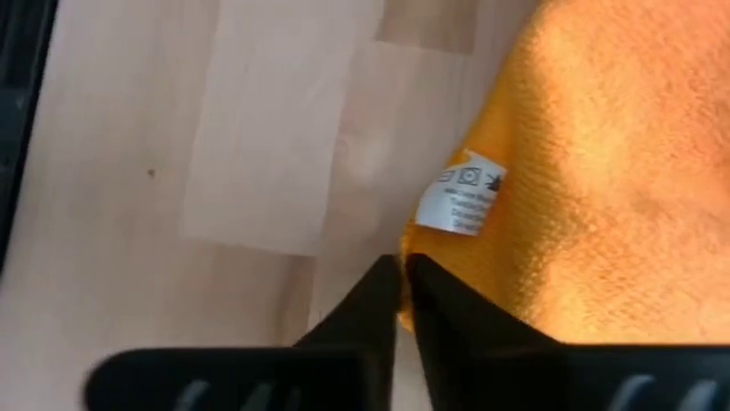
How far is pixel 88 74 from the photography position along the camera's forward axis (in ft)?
0.37

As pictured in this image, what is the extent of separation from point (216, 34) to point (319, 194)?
0.06m

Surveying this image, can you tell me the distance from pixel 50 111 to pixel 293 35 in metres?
0.08

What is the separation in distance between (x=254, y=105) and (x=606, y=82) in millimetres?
104

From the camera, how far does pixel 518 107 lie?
105 millimetres

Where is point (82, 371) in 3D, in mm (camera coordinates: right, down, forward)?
(-85, 48, 107)

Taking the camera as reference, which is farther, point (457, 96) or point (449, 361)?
point (457, 96)

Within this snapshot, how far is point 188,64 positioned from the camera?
11.2 centimetres

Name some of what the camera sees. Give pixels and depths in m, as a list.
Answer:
- small white care label (461,196): 0.102 m

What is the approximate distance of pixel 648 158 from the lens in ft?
0.34

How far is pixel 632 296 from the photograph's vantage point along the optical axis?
0.10 m

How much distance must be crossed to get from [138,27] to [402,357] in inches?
5.07

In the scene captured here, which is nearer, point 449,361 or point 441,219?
point 449,361

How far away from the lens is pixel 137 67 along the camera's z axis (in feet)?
0.37

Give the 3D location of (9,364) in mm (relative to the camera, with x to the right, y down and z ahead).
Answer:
(-106, 46, 107)

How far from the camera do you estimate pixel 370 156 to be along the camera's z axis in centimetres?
11.1

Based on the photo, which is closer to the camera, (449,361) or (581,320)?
(449,361)

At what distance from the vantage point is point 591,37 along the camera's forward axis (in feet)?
0.35
